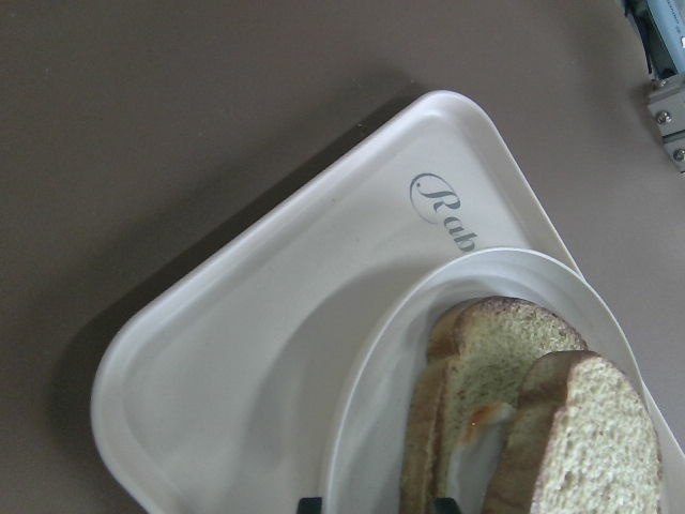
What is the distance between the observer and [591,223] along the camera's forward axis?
310 mm

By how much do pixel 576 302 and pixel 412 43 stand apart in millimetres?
155

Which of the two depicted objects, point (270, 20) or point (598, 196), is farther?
point (598, 196)

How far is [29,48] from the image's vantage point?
0.161 meters

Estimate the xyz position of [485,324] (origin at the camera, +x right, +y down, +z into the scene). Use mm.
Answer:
(55, 25, 194)

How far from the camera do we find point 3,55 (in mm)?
157

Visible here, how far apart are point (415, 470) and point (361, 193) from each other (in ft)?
0.373

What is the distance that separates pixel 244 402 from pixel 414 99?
0.536ft

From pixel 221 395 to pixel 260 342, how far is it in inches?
0.92

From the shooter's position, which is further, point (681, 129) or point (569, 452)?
point (681, 129)

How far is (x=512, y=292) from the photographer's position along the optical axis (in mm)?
226

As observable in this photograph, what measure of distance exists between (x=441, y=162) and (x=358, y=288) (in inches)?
3.25

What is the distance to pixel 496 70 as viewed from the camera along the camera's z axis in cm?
28.2

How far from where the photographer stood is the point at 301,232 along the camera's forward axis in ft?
0.654

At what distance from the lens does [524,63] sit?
0.976 feet

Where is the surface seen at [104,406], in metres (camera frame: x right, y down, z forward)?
(-0.070, 0.043, 0.145)

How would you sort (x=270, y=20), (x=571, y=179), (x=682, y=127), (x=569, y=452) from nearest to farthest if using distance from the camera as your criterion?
(x=569, y=452), (x=270, y=20), (x=571, y=179), (x=682, y=127)

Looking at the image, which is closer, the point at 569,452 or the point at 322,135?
the point at 569,452

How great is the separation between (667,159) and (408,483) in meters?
0.332

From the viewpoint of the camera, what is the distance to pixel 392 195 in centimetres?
22.9

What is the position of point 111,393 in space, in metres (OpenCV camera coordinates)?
(-0.068, 0.040, 0.147)

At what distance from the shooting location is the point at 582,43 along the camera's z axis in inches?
13.13

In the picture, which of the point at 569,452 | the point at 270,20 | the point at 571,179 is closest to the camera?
the point at 569,452
